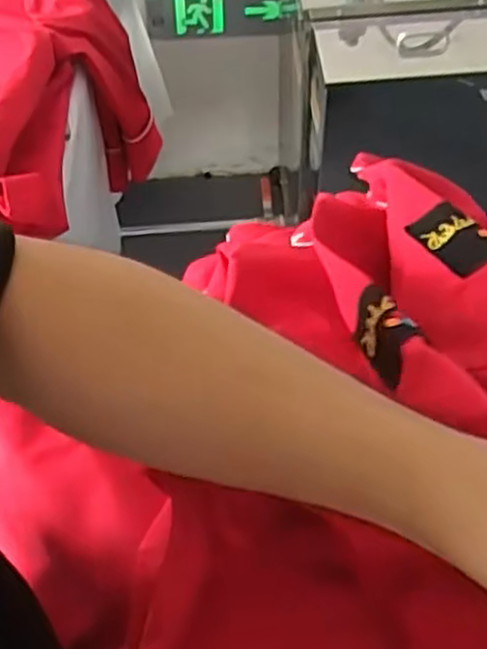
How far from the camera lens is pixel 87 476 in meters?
0.420

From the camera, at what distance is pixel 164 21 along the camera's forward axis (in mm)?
1572

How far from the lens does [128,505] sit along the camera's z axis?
1.339 feet

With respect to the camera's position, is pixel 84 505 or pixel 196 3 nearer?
pixel 84 505

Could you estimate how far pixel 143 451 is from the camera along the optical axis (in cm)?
31.2

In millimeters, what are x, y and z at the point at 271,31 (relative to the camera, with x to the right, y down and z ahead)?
(61, -640, 1589)

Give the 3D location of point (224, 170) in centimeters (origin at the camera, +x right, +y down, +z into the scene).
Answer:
(-4.8, -39.6, 190.3)

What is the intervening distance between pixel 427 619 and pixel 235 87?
1.562 m

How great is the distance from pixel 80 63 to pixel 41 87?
7.2cm

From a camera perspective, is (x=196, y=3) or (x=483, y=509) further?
(x=196, y=3)

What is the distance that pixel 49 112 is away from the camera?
864 millimetres

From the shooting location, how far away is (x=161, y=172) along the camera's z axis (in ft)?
6.296

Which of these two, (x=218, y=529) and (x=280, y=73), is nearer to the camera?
(x=218, y=529)

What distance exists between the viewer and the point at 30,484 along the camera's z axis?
16.78 inches

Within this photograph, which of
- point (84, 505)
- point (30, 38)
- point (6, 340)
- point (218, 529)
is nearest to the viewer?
point (6, 340)

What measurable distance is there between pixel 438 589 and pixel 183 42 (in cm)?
152.2

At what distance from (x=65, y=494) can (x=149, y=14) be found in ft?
4.493

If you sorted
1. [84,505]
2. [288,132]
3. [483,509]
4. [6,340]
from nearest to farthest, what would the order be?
[483,509] → [6,340] → [84,505] → [288,132]

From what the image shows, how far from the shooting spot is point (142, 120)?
3.463 feet

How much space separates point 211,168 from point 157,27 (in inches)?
16.46

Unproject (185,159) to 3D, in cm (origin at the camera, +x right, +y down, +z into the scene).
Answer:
(-14.9, -41.9, 188.1)

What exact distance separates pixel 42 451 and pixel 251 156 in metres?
1.520

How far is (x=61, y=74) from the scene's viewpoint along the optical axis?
905 millimetres
